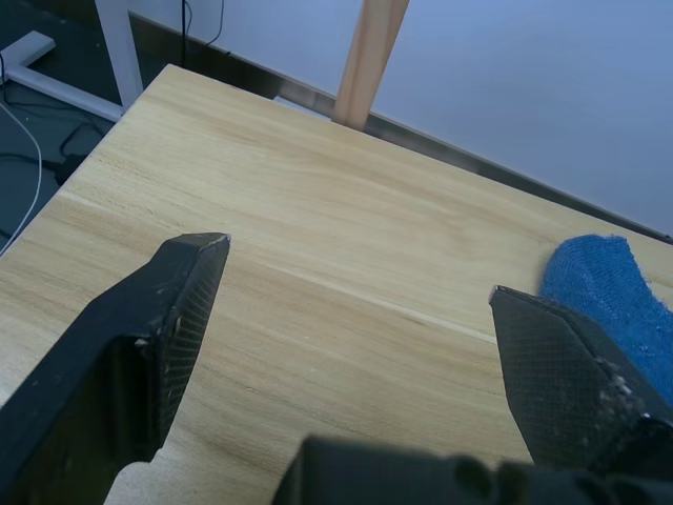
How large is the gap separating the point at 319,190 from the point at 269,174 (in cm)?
2.7

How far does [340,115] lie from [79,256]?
155mm

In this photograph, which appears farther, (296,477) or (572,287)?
(572,287)

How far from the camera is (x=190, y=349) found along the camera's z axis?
73 millimetres

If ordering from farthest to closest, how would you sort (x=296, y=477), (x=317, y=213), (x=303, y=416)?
(x=317, y=213) > (x=303, y=416) > (x=296, y=477)

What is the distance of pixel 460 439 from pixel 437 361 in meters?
0.030

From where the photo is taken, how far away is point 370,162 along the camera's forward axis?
22.8cm

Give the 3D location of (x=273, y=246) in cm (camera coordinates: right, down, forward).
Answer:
(-2.7, -0.3, 18.7)

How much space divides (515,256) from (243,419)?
0.489ft

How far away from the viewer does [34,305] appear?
0.500 ft

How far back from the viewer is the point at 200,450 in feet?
0.442

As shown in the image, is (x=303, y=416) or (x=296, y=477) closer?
(x=296, y=477)

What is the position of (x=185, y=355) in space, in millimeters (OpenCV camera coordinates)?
(-25, 17, 71)

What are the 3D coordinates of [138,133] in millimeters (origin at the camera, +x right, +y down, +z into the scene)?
(-103, -64, 219)

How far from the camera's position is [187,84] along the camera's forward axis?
249 millimetres

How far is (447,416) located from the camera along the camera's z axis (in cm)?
15.2

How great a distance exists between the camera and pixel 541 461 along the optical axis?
0.075m

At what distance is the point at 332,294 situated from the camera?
0.582 feet

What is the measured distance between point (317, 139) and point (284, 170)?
0.105 ft

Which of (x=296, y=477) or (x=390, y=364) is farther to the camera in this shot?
(x=390, y=364)

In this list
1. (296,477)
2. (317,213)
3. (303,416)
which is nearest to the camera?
(296,477)

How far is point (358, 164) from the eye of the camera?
0.741 ft

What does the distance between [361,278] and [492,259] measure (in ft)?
0.227
